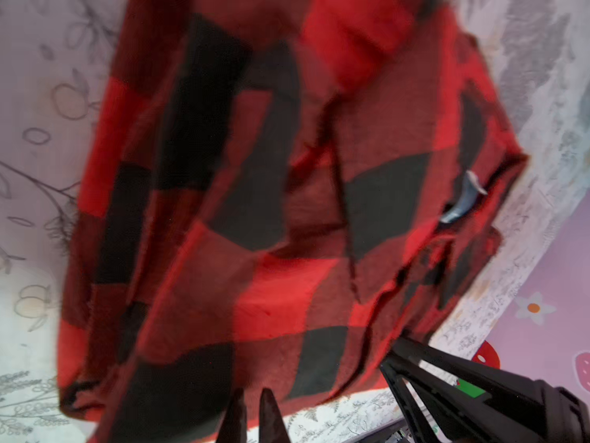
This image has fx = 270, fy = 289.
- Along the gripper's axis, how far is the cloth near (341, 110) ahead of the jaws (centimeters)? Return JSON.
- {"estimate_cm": 2}
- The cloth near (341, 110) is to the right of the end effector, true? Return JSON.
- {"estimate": true}
